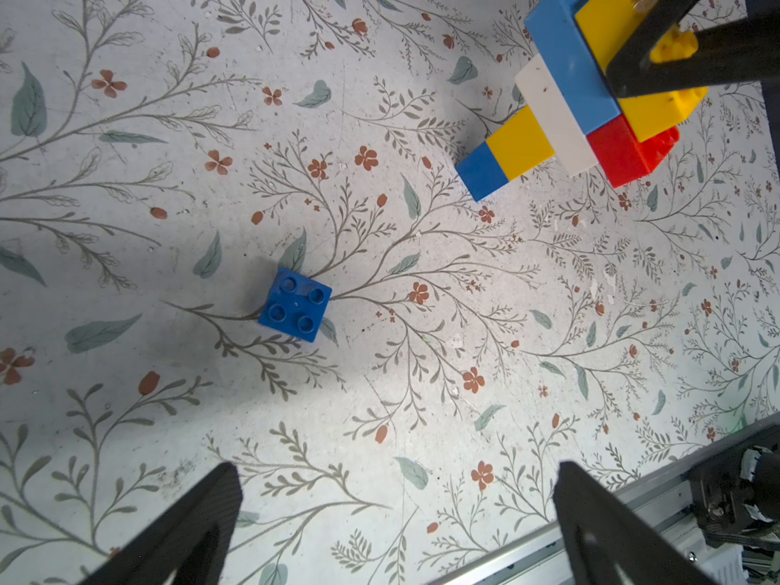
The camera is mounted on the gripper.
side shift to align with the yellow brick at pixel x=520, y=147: Right: 8.2 cm.
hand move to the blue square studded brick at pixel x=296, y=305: Left: 5.4 cm, up: 0.0 cm and forward: 9.6 cm.
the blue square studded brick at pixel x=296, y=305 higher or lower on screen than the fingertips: Higher.
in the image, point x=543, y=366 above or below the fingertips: Above.
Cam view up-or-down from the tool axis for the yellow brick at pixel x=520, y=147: Up.
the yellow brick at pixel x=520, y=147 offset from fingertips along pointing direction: 16.6 cm.
